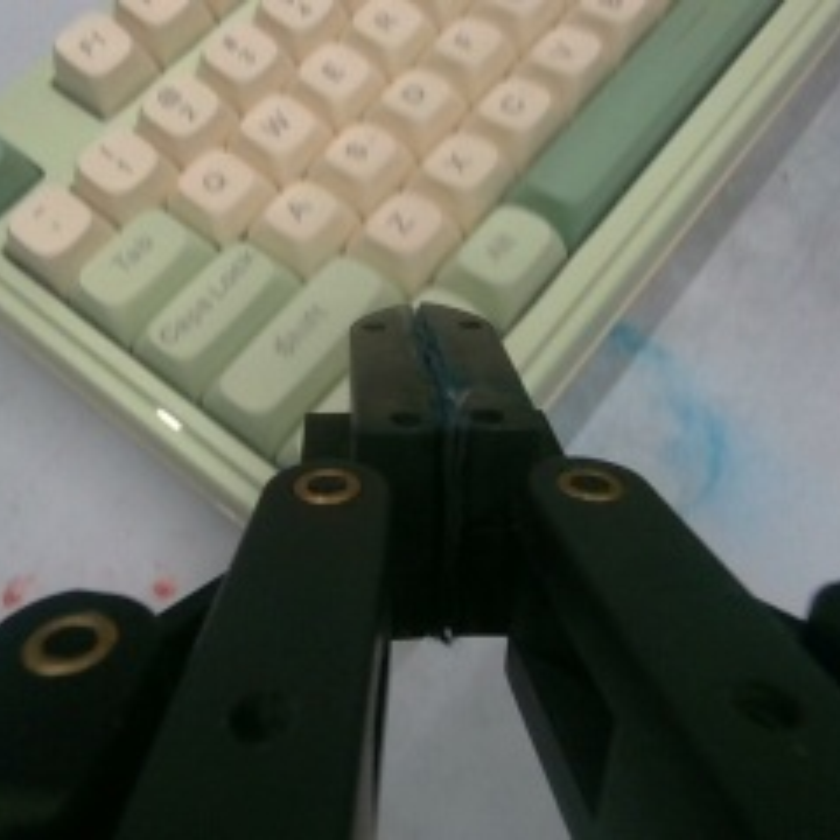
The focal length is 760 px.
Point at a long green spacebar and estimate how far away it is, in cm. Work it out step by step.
Position in the image: (589, 166)
Edge pixels: (614, 75), (673, 125)
Size in pixels = √((673 − 614)² + (125 − 75)²) = 77 px
Actual size ≈ 1.6 cm
Depth = focal length × actual size / size in pixels = 760 × 1.6 / 77 = 15.8 cm
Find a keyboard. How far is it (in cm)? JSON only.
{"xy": [264, 166], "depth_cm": 16.0}
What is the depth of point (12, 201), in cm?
16.2
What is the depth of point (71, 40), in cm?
16.8
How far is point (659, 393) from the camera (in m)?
0.161
